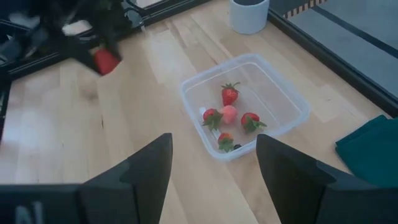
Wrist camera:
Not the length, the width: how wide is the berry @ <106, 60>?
1.4 inches.
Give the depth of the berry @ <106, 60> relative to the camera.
11.1 inches.
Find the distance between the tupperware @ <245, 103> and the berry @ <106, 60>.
10.1 inches.
